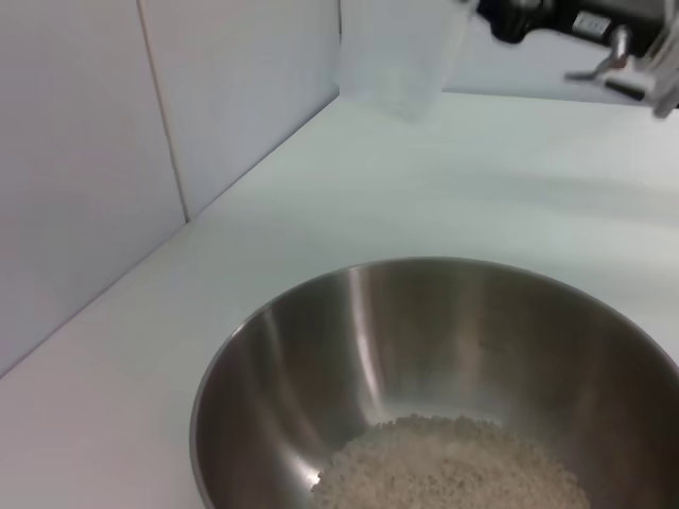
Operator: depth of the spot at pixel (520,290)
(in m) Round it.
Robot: I'd say 0.37 meters.
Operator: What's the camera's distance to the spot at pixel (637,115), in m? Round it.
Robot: I'd say 0.74 meters.
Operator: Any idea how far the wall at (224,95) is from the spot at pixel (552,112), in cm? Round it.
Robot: It's about 39 centimeters.
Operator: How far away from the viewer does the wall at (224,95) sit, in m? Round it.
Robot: I'd estimate 0.63 meters.
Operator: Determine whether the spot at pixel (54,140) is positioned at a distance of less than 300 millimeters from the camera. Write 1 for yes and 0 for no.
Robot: 0
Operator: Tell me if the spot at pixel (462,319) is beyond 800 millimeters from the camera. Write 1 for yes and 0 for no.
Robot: 0
